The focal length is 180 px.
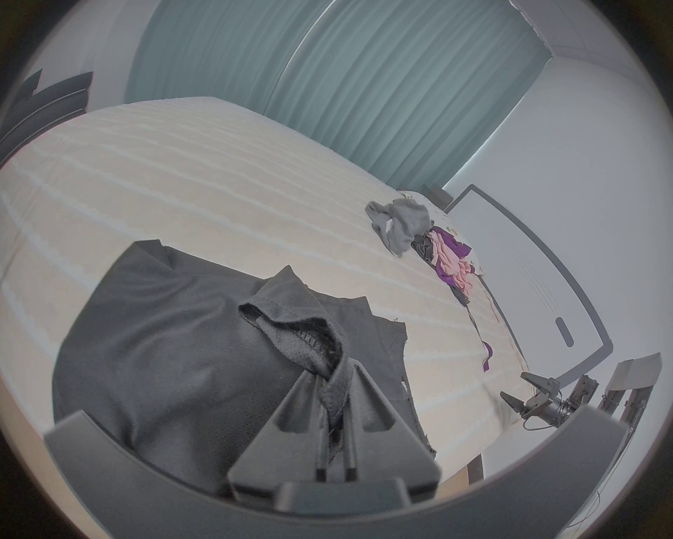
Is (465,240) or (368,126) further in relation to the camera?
(368,126)

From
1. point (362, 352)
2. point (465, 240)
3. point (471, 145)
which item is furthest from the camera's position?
point (471, 145)

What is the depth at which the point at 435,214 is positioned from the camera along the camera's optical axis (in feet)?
3.19

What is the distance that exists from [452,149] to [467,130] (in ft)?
0.74

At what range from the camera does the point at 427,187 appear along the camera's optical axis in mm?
1585

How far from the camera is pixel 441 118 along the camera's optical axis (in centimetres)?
108.0

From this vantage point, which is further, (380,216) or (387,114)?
(387,114)

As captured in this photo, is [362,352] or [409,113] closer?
[362,352]

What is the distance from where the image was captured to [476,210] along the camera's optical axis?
110.2cm

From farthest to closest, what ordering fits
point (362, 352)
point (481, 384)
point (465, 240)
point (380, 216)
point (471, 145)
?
point (471, 145) → point (465, 240) → point (380, 216) → point (481, 384) → point (362, 352)

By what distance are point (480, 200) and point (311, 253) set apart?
1.47 metres

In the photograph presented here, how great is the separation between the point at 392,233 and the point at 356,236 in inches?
4.33

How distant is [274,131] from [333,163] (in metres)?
0.32

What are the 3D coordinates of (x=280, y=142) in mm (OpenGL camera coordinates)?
(-216, 499, -609)

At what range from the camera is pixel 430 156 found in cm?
135.2

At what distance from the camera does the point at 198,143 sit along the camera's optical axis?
31.1 cm

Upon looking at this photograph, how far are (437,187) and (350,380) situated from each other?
1927 mm

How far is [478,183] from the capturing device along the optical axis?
1159 mm

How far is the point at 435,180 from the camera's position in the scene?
60.37 inches

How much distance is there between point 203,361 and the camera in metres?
0.11

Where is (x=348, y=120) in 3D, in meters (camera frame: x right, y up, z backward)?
(0.095, 1.155, -1.158)

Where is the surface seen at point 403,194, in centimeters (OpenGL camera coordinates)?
(51.9, 57.7, -127.9)

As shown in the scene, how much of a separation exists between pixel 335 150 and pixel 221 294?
154.9 cm
